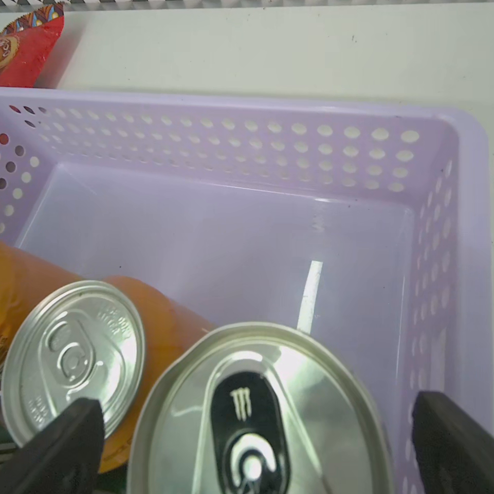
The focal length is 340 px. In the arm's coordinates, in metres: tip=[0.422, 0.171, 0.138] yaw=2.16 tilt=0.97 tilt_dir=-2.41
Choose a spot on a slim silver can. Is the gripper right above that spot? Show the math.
Slim silver can: pixel (255, 421)
Spot straight below the gripper: (236, 405)
Offset right in the picture ≈ 0.008 m
Offset up in the picture ≈ -0.002 m
Picture right, in the arm's axes = (cos(yaw), sin(yaw)) = (cos(2.16), sin(2.16)) = (-0.556, 0.831)
Picture up, in the arm's axes = (-sin(yaw), cos(yaw)) = (-0.831, -0.556)
Move = offset right × picture right + offset up × picture up = 0.008 × (-0.556, 0.831) + (-0.002) × (-0.831, -0.556) = (-0.003, 0.008) m
New position = tip + move = (0.422, 0.171) + (-0.003, 0.008) = (0.419, 0.179) m
Distance to move = √((-0.003)² + 0.008²) = 0.009 m
Lined up (within 0.02 m)? 0.009 < 0.02, so yes
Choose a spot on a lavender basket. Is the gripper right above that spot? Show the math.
Lavender basket: pixel (197, 138)
Spot straight below the gripper: (236, 405)
Offset right in the picture ≈ -0.040 m
Offset up in the picture ≈ 0.147 m
Picture right, in the arm's axes = (cos(yaw), sin(yaw)) = (cos(2.16), sin(2.16)) = (-0.556, 0.831)
Picture up, in the arm's axes = (-sin(yaw), cos(yaw)) = (-0.831, -0.556)
Move = offset right × picture right + offset up × picture up = -0.040 × (-0.556, 0.831) + 0.147 × (-0.831, -0.556) = (-0.100, -0.115) m
New position = tip + move = (0.422, 0.171) + (-0.100, -0.115) = (0.322, 0.056) m
Distance to move = √((-0.100)² + (-0.115)²) = 0.152 m
Lined up (within 0.02 m)? 0.152 ≥ 0.02, so no
